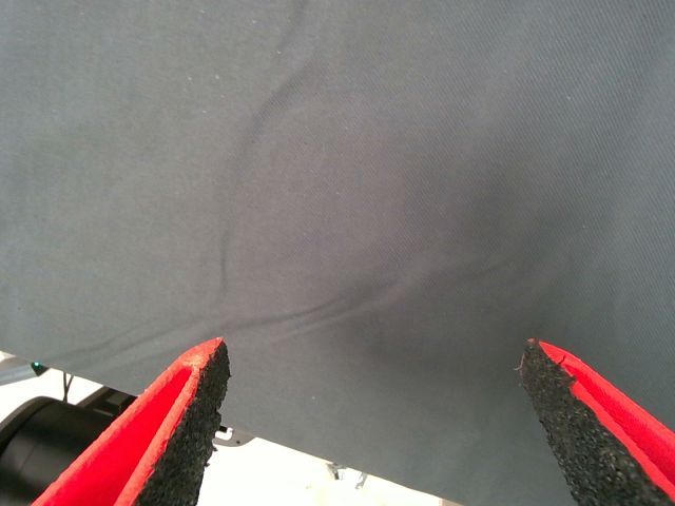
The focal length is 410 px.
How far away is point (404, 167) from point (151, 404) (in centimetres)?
12.6

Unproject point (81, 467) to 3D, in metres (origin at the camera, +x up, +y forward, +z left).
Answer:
(-0.031, 0.060, 0.038)

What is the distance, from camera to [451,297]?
0.593 ft

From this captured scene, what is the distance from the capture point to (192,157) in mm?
170

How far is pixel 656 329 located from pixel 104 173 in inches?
9.89

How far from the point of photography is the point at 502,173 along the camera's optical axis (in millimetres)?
161

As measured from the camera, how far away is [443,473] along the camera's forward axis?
0.702 ft

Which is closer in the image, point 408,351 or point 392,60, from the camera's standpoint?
point 392,60

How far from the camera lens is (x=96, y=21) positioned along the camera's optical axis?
0.508 ft

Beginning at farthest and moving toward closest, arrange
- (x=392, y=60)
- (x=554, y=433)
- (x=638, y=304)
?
(x=638, y=304) → (x=392, y=60) → (x=554, y=433)

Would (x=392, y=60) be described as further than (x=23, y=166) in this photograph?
No

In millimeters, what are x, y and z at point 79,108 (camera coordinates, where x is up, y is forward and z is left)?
(63, 166, 108)

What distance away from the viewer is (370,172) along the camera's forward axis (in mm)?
166

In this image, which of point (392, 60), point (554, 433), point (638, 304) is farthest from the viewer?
point (638, 304)

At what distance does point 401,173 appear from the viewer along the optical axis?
165mm

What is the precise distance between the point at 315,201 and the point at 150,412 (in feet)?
0.38

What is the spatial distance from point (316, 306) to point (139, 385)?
10.7 centimetres

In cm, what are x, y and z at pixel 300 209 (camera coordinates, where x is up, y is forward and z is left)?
(2.2, 17.4, 1.7)

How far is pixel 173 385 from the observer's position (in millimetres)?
78

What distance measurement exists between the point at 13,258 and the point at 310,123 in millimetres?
158

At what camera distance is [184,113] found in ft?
0.54

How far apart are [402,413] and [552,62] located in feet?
0.55
